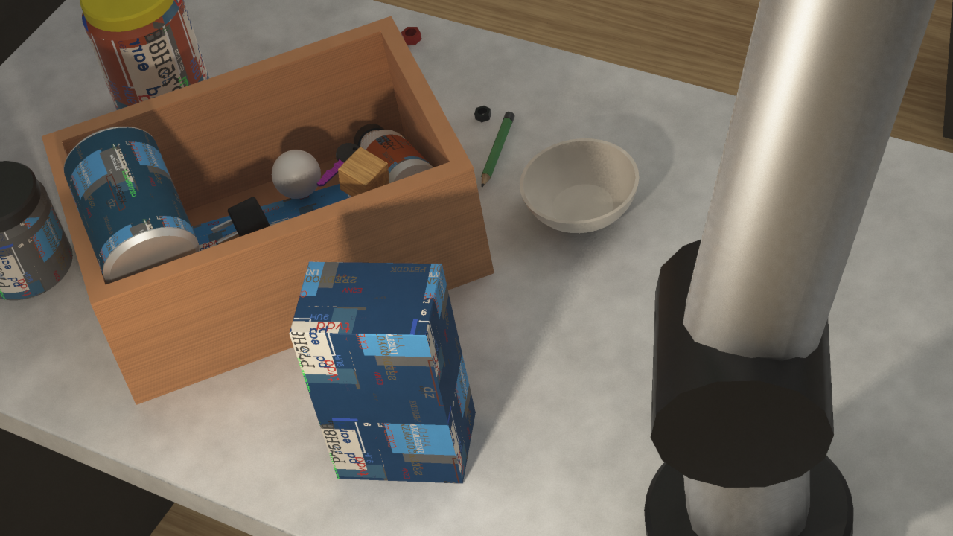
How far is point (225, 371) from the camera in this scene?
1.413m

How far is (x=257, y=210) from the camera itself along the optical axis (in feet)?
4.639

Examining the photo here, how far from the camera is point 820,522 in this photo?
120.5cm

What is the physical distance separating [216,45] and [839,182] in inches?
34.85

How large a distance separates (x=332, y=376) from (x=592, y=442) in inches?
8.22

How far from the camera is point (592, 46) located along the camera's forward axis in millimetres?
2877

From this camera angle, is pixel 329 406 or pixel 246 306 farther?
pixel 246 306

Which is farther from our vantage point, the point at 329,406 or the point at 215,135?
the point at 215,135

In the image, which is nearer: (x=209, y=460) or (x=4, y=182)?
(x=209, y=460)

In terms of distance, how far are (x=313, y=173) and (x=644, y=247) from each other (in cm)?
27.2

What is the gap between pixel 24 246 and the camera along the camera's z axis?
1.451 m

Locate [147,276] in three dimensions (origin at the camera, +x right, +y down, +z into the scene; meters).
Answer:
(-0.242, 0.006, 1.327)

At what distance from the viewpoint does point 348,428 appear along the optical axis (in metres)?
1.278

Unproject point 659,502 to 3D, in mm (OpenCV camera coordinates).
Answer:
(125, 160, 1234)

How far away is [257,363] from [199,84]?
9.28 inches

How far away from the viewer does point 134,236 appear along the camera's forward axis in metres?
1.312

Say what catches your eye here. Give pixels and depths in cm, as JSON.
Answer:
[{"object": "pencil", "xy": [497, 147], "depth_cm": 153.0}, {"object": "key", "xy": [341, 157], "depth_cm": 146.7}]

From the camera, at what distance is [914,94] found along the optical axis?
8.867 feet
